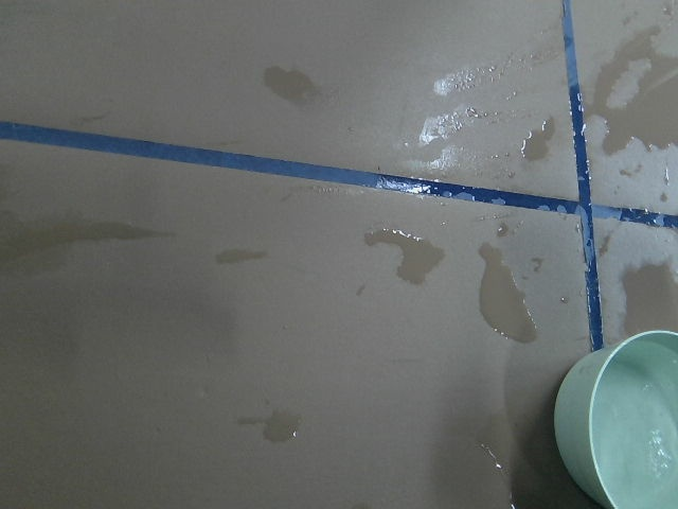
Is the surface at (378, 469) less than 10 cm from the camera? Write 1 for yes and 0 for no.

0

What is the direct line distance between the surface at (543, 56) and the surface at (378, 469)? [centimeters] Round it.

32

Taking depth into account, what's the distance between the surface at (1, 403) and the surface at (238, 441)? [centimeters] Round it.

12

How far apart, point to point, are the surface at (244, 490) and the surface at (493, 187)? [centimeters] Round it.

25

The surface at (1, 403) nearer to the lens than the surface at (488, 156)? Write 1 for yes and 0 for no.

1

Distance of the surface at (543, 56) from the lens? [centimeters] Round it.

38

